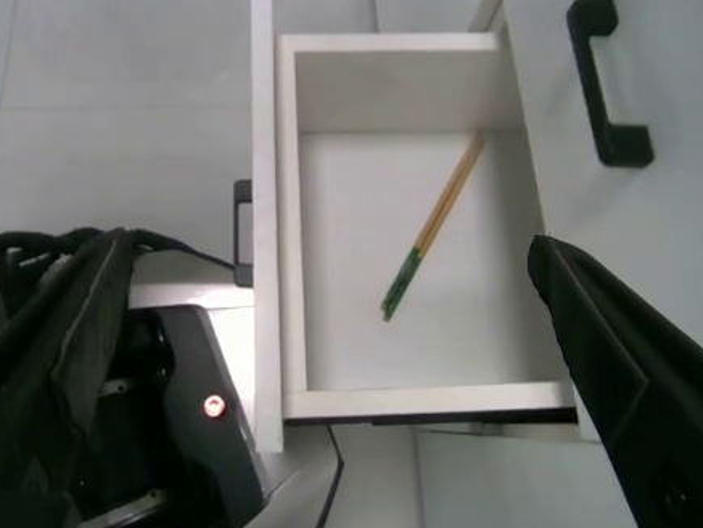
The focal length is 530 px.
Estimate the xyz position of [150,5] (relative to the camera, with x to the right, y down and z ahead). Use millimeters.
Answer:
(-422, -544, 1069)

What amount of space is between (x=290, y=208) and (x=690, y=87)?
0.264 m

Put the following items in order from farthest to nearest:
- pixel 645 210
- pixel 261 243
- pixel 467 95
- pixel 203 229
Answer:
pixel 203 229
pixel 467 95
pixel 261 243
pixel 645 210

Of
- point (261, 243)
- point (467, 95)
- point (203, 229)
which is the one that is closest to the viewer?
point (261, 243)

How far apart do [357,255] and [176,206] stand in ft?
1.721

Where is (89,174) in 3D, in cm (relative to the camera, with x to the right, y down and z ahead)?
(-49.8, -17.1, 95.9)

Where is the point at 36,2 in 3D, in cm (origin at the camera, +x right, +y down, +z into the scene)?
(-67.3, -56.0, 105.9)

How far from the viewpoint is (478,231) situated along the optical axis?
0.577m

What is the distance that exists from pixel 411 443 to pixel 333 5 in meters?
0.865

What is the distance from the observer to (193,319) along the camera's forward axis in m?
0.710

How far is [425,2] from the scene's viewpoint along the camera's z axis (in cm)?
64.8

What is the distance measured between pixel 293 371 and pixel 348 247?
197mm

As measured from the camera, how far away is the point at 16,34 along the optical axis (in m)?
1.035

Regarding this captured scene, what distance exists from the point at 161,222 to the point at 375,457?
0.551m

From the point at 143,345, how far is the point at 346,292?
331mm

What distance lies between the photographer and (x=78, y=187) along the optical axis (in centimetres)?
95.2

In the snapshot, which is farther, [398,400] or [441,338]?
[441,338]

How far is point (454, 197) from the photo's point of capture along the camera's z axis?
582 millimetres

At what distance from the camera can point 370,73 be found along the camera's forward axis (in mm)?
495

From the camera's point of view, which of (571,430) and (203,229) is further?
(203,229)

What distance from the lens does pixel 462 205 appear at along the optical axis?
0.583m

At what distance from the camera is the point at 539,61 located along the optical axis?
39.6 cm

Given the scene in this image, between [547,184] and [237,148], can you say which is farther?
[237,148]
